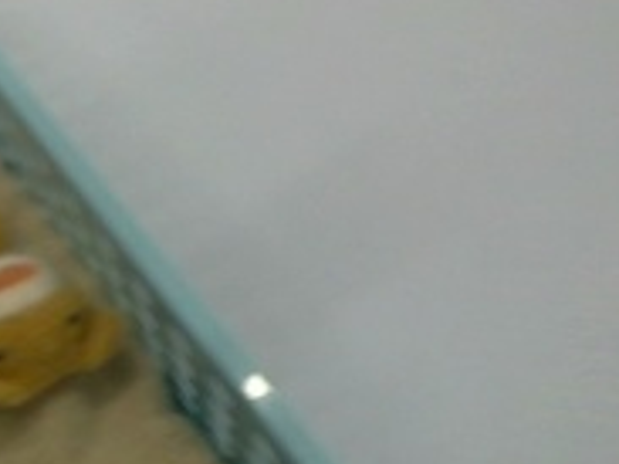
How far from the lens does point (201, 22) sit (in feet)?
0.963

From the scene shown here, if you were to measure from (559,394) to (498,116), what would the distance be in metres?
0.106

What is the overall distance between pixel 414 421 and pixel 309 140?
0.107 m

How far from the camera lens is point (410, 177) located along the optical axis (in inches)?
10.45

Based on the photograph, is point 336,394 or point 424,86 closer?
point 336,394

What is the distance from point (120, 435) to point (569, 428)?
0.136 m

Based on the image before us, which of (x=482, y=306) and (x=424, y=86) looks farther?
(x=424, y=86)

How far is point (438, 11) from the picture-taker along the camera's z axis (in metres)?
0.304

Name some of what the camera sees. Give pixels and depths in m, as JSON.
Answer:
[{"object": "plush toy", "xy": [18, 323], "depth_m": 0.211}]

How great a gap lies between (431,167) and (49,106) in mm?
143

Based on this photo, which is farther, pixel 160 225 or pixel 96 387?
pixel 160 225

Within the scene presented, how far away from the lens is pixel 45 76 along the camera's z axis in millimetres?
275

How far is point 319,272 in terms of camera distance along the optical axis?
0.246 metres

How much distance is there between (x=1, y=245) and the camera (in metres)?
0.228

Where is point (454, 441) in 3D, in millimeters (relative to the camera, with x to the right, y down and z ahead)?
(44, 63, 224)

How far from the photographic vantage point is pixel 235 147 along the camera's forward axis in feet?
0.874

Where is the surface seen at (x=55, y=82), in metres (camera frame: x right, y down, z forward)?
(-0.097, -0.057, 0.274)

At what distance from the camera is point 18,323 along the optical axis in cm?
21.1
